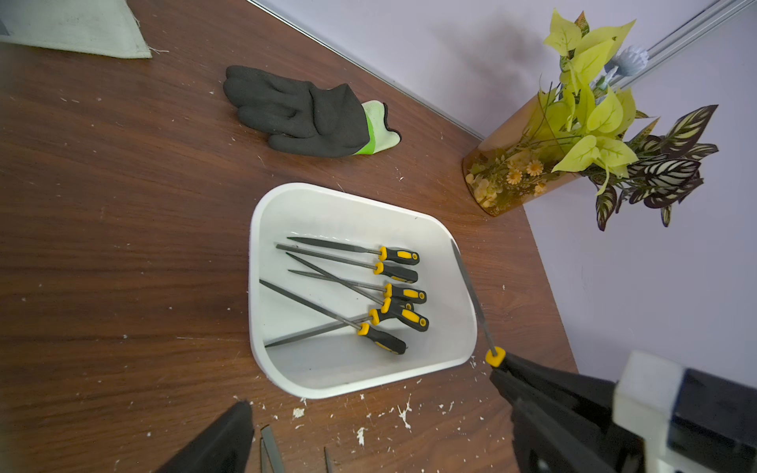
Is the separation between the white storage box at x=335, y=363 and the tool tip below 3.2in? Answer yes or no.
no
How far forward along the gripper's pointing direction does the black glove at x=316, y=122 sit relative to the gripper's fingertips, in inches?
around 11.9in
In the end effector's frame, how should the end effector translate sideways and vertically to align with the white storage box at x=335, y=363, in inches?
left 1.7in, down 4.6in
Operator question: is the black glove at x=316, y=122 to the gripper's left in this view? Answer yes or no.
yes
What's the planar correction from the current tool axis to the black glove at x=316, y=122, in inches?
left 3.0in, up 3.1in
